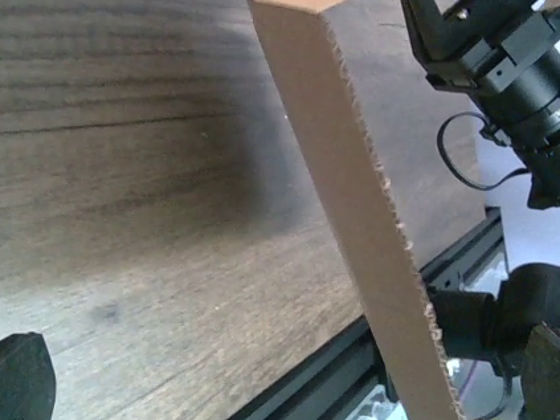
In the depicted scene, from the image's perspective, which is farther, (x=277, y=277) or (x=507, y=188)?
(x=507, y=188)

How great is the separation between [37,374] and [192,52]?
9.59 inches

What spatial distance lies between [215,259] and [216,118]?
0.085m

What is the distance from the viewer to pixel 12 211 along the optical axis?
220 millimetres

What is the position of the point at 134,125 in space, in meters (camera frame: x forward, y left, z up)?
(0.269, 0.076, 0.044)

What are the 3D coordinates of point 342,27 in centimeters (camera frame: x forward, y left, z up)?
(44.1, -5.4, 15.9)

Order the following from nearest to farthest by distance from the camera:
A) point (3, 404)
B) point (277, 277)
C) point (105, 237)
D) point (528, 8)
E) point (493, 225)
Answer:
point (3, 404)
point (105, 237)
point (528, 8)
point (277, 277)
point (493, 225)

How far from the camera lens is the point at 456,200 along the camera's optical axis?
2.058 ft

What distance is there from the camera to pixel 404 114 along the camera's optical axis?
0.529m

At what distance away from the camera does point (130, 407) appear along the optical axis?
26.2 centimetres

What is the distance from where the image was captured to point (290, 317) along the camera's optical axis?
36.4cm

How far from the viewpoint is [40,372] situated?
0.093 meters

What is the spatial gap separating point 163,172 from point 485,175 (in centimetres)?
59.6

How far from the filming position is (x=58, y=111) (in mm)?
237

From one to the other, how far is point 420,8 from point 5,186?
0.236 metres

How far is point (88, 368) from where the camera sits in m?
0.245

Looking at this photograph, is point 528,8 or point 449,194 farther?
point 449,194

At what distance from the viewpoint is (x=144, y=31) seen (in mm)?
276

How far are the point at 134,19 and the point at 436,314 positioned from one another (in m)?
0.364

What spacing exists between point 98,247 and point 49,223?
0.027m

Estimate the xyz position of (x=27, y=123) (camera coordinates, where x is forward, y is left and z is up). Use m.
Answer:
(0.225, 0.111, 0.038)

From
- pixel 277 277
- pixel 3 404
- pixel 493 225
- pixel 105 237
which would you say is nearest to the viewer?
pixel 3 404

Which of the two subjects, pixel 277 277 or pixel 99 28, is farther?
pixel 277 277
